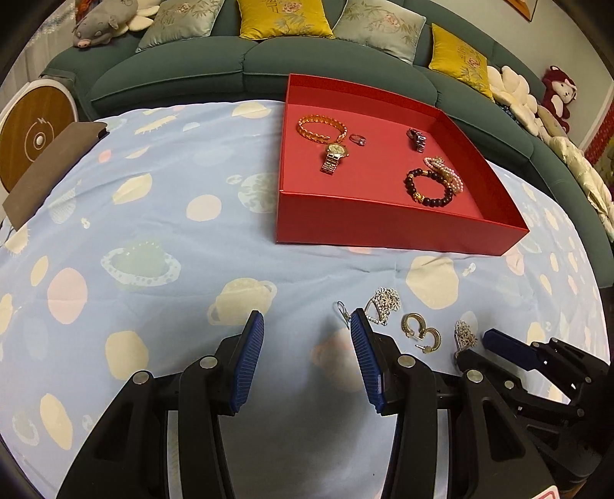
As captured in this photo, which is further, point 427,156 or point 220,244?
point 427,156

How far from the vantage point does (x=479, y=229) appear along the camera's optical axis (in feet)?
0.515

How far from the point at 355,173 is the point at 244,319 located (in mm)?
169

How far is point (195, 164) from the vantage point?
0.653ft

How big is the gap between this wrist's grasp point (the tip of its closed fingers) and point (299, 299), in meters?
0.022

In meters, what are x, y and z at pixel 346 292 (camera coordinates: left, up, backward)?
(-0.026, -0.023, -0.157)

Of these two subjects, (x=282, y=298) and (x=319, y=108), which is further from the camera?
(x=319, y=108)

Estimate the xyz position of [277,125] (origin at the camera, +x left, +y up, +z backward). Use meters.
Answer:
(0.037, 0.157, -0.249)

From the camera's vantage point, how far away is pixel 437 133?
0.298m

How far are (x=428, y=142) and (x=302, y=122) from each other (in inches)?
7.56

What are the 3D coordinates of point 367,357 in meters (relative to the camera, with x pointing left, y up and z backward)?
(-0.024, -0.041, -0.089)

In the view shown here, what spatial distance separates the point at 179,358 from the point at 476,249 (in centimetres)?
25.6

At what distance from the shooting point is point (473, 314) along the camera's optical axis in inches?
6.38

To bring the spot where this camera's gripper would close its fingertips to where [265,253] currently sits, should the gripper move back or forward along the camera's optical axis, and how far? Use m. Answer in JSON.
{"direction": "forward", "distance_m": 0.032}

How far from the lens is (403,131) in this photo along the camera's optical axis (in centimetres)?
29.9

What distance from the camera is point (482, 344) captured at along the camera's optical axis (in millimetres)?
149

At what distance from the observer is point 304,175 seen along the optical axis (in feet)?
0.678

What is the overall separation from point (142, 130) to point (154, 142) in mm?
57

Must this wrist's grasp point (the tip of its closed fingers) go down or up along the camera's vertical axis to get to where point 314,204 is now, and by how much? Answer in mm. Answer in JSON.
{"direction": "up", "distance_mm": 65}

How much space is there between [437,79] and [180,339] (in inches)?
46.47

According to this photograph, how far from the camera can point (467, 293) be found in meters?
0.171

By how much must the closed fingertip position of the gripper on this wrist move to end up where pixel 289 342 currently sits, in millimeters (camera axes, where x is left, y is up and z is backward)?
(11, -15, -5)

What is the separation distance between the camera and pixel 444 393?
6.4 centimetres

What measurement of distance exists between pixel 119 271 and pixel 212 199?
0.096m

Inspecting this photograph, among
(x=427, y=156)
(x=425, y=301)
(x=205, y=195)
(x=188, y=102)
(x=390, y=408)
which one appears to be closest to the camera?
(x=390, y=408)

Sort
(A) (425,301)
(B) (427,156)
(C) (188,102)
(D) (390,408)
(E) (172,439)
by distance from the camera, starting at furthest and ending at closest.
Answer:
1. (C) (188,102)
2. (B) (427,156)
3. (A) (425,301)
4. (E) (172,439)
5. (D) (390,408)

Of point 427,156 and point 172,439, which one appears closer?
point 172,439
